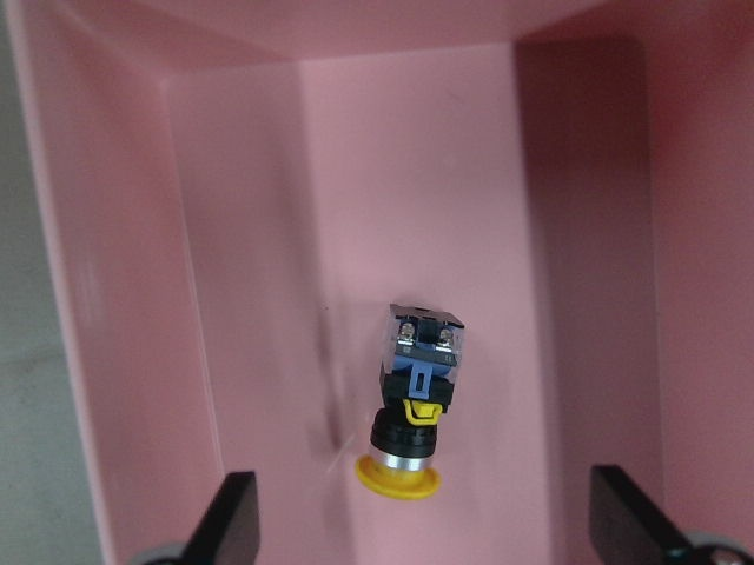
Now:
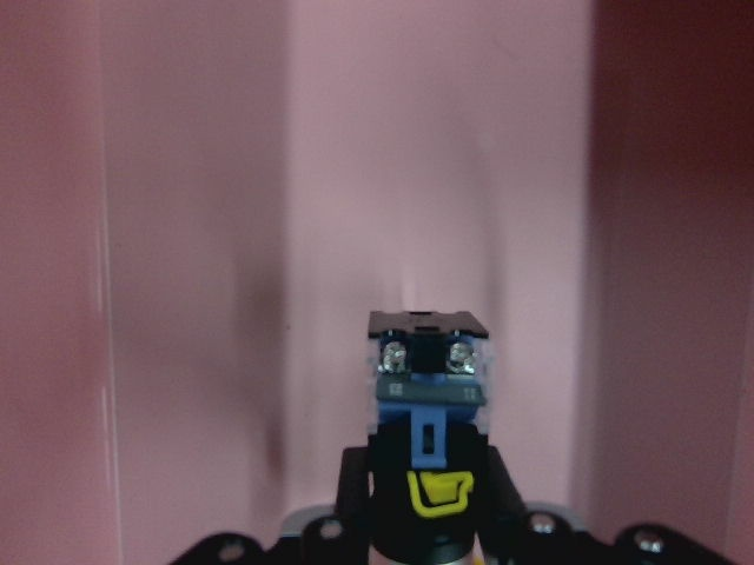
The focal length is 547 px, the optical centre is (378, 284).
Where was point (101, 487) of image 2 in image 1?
[204, 434]
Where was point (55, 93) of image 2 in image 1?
[143, 146]
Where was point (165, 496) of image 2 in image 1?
[250, 436]
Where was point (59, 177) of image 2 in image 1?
[152, 207]
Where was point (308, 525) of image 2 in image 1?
on the gripper
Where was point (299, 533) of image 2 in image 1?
on the gripper
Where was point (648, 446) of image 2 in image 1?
[609, 355]
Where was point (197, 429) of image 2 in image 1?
[268, 383]
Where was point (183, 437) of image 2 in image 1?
[258, 390]
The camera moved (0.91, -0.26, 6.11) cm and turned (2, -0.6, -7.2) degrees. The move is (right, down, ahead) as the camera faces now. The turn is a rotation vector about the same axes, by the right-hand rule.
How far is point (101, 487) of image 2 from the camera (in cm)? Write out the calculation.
Match in image 1: (204, 434)
Lens distortion: small
Without the rotation = (204, 434) rotated by (-2, 0.6, 7.2) degrees = (190, 431)
Shift in x = 190 - 101 = 89 px
Pixels from centre = 190 - 378 = -188 px
Depth = (focal length * move right - pixels from centre * move ahead) / shift = (547 * 0.91 - (-188) * 6.11) / 89 = (497.77 - (-1148.68)) / 89 = 1646.45 / 89 = 18.5 cm
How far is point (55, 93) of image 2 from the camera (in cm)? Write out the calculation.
Match in image 1: (143, 146)
Lens distortion: small
Without the rotation = (143, 146) rotated by (-2, 0.6, 7.2) degrees = (169, 139)
Shift in x = 169 - 55 = 114 px
Pixels from centre = 169 - 378 = -209 px
Depth = (focal length * move right - pixels from centre * move ahead) / shift = (547 * 0.91 - (-209) * 6.11) / 114 = (497.77 - (-1276.99)) / 114 = 1774.76 / 114 = 15.6 cm
